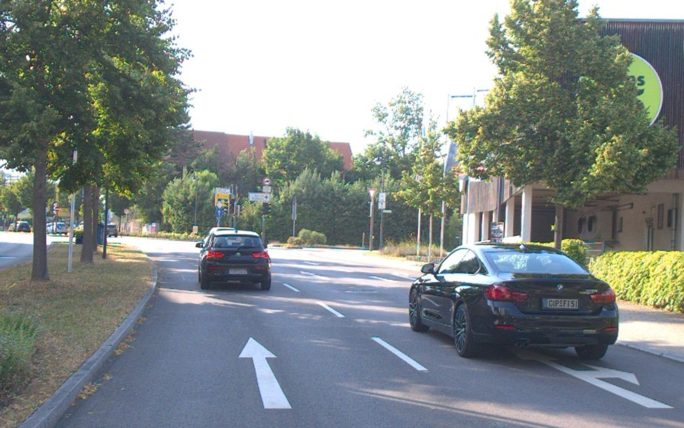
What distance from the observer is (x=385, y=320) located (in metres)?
15.2

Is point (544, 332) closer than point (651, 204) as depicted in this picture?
Yes

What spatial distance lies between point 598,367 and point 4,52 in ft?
41.4

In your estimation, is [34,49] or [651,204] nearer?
[34,49]

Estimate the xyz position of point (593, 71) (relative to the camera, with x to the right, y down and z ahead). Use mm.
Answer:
(6825, -3708, 24321)

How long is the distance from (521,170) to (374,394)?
53.2 feet

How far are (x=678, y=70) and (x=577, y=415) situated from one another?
90.1 ft

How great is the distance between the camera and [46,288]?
58.8 ft

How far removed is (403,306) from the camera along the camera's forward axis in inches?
713

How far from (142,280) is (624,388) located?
1515 centimetres

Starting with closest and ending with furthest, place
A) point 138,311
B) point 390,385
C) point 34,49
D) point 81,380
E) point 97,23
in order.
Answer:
point 81,380 < point 390,385 < point 138,311 < point 97,23 < point 34,49

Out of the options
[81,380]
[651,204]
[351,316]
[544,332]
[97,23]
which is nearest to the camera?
[81,380]

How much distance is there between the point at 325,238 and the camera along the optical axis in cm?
7403

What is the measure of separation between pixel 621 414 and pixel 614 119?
54.3ft

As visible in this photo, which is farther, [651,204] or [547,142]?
[651,204]

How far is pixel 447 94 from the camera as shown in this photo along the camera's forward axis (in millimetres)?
43330

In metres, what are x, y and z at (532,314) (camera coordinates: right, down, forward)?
(2.12, 1.08, 9.93)

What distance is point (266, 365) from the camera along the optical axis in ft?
32.3

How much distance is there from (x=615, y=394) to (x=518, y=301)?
1.62 metres

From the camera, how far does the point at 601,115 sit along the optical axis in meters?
22.9

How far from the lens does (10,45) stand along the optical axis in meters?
16.6

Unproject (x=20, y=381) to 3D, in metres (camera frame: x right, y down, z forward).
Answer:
(-2.89, 1.44, 7.67)

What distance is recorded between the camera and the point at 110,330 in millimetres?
11756
